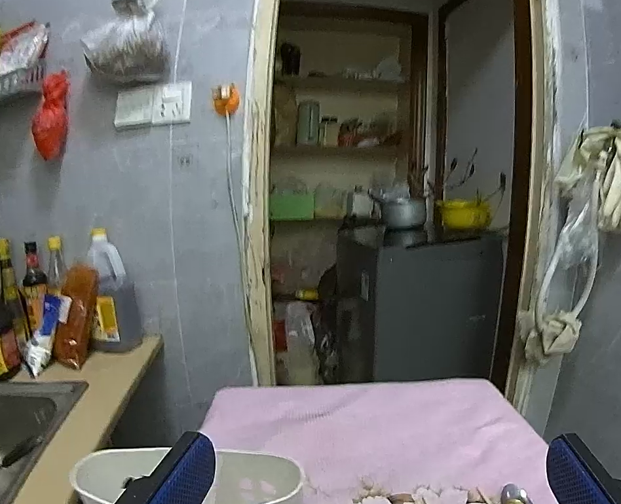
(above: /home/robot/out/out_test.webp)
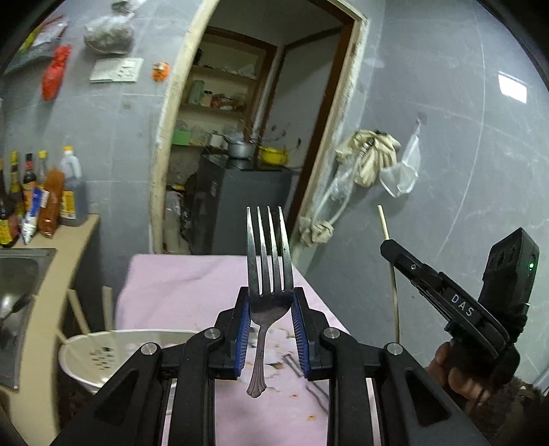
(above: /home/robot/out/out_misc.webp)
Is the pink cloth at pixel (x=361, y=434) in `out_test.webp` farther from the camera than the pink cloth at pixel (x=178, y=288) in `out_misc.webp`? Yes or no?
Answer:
Yes.
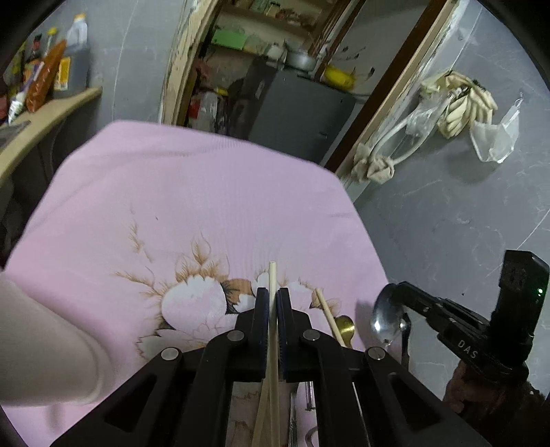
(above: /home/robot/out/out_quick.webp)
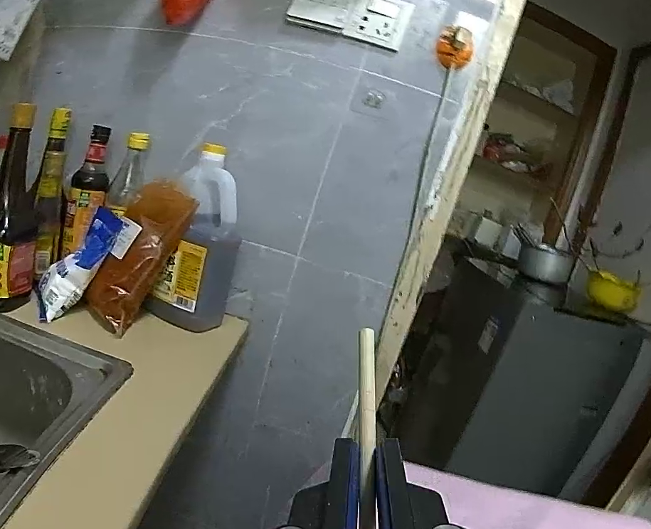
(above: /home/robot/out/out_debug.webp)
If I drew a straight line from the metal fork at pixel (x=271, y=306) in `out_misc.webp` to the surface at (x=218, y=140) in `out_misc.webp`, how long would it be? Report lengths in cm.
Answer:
193.4cm.
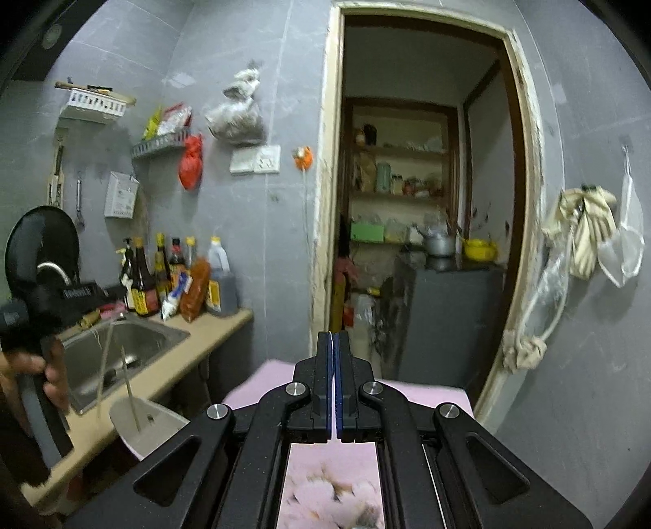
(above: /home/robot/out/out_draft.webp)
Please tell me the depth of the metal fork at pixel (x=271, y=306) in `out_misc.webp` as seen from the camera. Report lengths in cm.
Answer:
9.9cm.
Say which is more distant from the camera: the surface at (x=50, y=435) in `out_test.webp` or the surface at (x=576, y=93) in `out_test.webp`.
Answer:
The surface at (x=576, y=93) in `out_test.webp`.
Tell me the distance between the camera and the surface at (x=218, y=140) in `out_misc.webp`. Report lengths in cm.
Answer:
172.8cm.
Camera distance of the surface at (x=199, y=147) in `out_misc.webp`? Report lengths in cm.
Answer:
175.5cm.
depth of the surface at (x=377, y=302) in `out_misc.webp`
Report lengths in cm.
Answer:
82.1cm.
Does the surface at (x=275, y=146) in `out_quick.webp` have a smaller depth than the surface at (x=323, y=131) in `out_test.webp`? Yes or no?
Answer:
Yes.
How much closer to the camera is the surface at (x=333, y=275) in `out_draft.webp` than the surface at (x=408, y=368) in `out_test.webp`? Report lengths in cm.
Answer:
49.5cm.
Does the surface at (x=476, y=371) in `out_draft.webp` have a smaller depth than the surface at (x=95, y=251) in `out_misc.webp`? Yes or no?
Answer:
No.
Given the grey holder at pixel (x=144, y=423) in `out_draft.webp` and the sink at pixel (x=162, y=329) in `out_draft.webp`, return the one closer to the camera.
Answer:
The grey holder.
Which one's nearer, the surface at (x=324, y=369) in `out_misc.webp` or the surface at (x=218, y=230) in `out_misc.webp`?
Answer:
The surface at (x=324, y=369) in `out_misc.webp`.
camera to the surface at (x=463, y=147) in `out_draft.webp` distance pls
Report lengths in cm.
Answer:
153.7cm.
